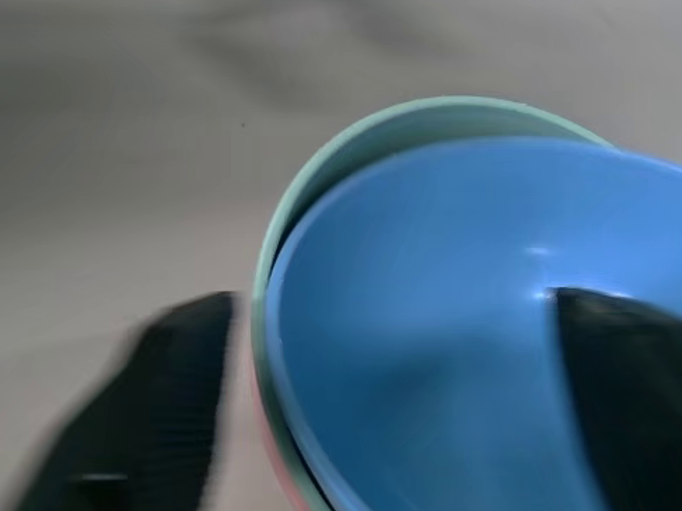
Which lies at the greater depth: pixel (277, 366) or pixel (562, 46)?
Pixel (562, 46)

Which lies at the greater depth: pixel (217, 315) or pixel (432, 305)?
Pixel (432, 305)

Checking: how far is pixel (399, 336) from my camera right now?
0.15 m

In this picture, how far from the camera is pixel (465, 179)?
0.15 m

